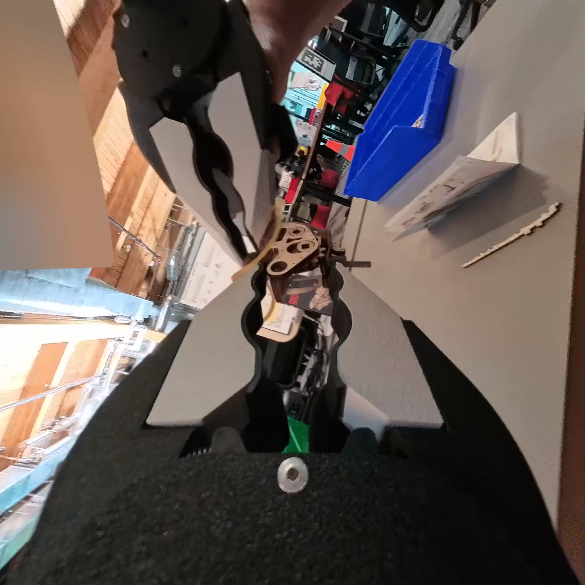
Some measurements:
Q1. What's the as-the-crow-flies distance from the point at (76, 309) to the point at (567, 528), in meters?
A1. Roughly 3.549 meters.

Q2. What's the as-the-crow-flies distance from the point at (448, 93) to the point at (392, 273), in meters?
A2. Roughly 0.377 meters.

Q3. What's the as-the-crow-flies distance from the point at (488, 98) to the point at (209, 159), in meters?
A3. Roughly 0.490 meters.

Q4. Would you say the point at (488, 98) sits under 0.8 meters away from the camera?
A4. Yep.

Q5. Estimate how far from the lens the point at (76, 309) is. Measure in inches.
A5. Roughly 109.1 inches.

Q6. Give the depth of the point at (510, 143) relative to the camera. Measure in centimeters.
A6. Roughly 33.5 centimeters.

